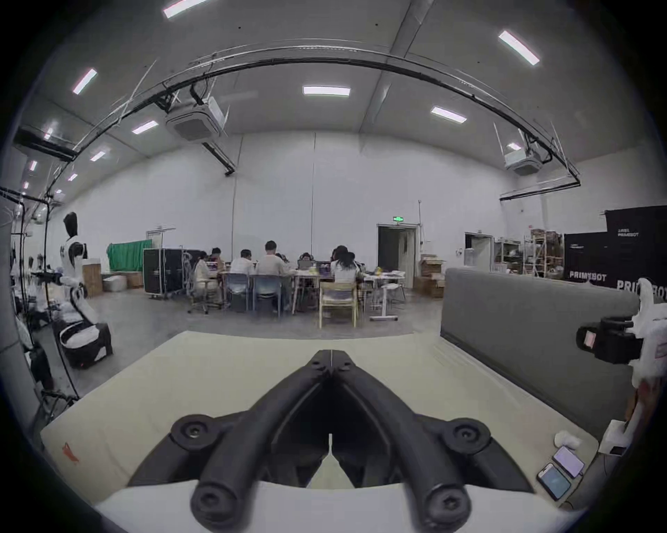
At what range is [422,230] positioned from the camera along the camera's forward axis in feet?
20.872

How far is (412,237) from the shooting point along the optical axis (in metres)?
6.549

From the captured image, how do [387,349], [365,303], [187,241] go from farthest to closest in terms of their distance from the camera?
[187,241] → [365,303] → [387,349]

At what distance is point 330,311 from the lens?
368.0 cm

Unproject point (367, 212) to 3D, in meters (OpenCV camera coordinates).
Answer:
(1.064, -1.758, 6.140)

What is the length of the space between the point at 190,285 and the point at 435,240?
23.941 feet

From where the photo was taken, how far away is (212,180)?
5589 mm

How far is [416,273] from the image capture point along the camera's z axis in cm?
649.6

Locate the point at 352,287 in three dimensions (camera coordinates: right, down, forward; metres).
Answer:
(0.274, 0.295, 2.848)

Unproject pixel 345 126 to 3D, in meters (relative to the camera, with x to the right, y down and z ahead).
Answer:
(0.395, -4.800, 5.634)

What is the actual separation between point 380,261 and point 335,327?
447.3cm

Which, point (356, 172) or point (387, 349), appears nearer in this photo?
point (387, 349)

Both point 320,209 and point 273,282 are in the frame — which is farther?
point 320,209

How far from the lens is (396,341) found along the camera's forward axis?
1.275 meters

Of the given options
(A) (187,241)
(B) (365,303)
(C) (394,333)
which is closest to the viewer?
(C) (394,333)

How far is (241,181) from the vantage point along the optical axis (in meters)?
5.705

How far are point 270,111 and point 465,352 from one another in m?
6.956

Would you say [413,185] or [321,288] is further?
[413,185]

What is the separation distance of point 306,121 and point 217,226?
4557 mm

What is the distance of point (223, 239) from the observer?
5761 millimetres

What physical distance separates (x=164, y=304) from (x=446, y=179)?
32.010 ft

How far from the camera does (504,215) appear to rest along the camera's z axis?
6781 millimetres

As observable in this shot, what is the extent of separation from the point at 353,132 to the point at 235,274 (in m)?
6.120
